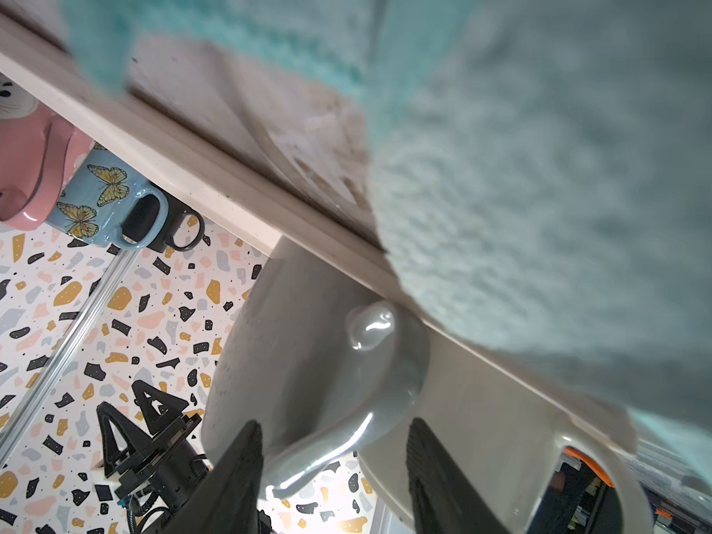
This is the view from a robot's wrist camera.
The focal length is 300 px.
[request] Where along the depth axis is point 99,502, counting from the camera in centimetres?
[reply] Roughly 73cm.
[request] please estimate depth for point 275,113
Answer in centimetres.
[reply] Roughly 7cm.
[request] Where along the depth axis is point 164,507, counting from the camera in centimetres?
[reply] Roughly 38cm.
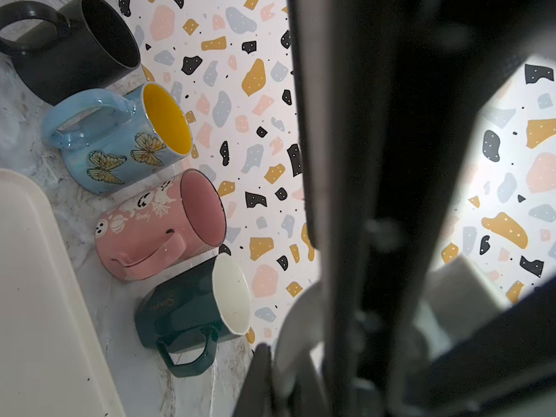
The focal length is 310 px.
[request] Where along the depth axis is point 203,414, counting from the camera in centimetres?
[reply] Roughly 42cm.
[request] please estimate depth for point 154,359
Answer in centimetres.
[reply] Roughly 37cm.
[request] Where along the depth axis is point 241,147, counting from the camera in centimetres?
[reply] Roughly 57cm.
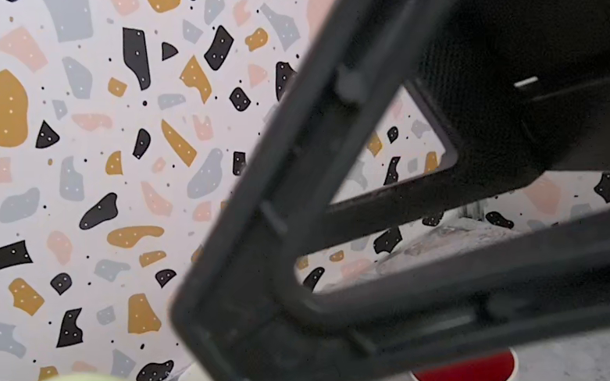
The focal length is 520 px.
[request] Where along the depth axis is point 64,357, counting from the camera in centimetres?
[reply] Roughly 55cm.
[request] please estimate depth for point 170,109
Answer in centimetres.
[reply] Roughly 60cm.
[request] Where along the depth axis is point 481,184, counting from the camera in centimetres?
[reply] Roughly 14cm.
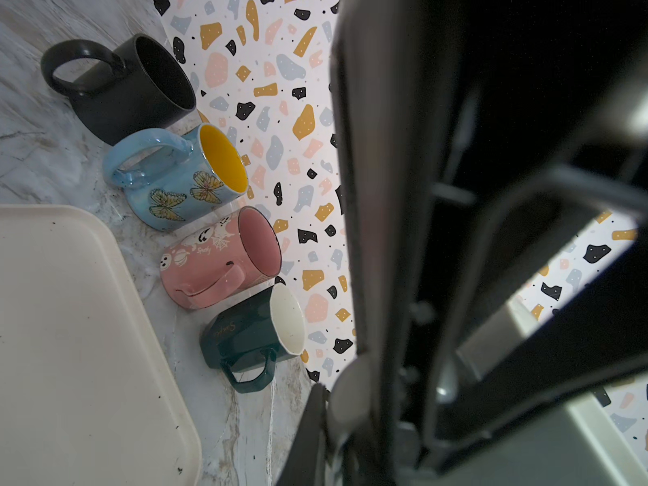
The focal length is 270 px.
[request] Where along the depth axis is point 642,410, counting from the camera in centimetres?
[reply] Roughly 49cm.
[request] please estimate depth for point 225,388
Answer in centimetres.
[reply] Roughly 36cm.
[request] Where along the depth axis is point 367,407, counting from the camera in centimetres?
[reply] Roughly 7cm.
